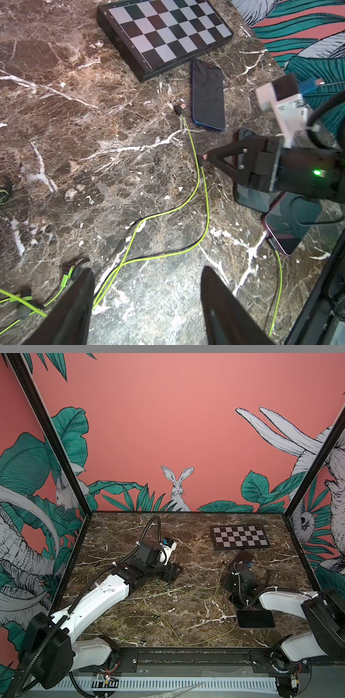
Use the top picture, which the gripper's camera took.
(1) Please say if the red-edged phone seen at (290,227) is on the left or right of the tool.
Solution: right
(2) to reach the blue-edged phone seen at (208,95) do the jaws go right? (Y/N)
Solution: Y
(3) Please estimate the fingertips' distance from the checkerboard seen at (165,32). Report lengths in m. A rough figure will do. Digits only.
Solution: 0.40
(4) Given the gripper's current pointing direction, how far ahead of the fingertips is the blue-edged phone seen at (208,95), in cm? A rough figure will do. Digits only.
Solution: 34
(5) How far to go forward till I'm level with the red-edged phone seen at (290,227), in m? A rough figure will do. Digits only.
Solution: 0.20
